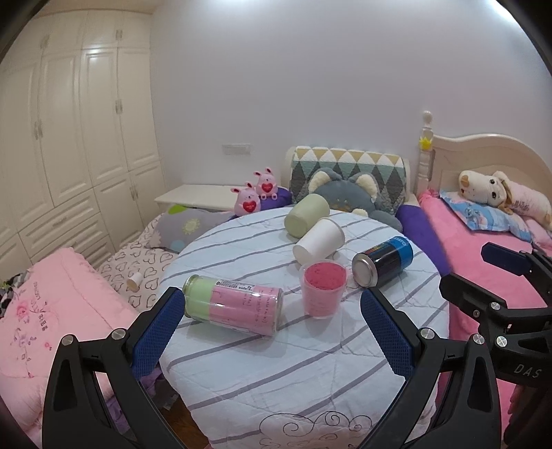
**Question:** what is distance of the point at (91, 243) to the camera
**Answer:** The depth is 1300 mm.

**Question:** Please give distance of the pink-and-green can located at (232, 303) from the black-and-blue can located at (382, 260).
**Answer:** My estimate is 236 mm.

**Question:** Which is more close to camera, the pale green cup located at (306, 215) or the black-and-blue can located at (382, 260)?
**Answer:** It looks like the black-and-blue can is nearer.

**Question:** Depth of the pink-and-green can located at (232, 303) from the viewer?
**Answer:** That's 252 mm.

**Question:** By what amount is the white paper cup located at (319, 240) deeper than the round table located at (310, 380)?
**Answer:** That's about 181 mm.

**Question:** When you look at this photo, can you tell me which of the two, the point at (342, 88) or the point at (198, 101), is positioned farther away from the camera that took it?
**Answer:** The point at (198, 101).

